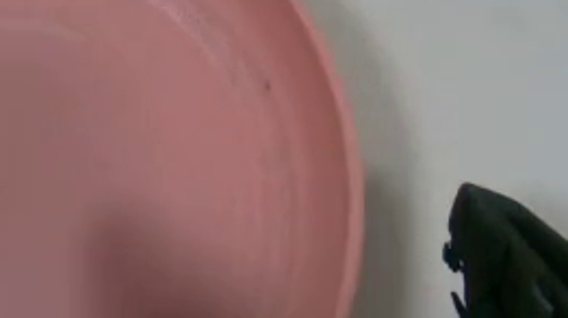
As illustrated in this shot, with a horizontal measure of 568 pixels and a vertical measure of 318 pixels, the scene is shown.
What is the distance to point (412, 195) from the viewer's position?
17.3 centimetres

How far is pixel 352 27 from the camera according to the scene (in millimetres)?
183

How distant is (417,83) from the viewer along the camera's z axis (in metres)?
0.182

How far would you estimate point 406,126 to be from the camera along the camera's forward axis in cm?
17.8

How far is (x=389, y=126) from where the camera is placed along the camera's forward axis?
0.583ft

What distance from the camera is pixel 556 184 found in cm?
17.8

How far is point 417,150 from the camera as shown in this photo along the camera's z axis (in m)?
0.177

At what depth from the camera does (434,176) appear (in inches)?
6.91

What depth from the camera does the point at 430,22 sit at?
0.187 meters
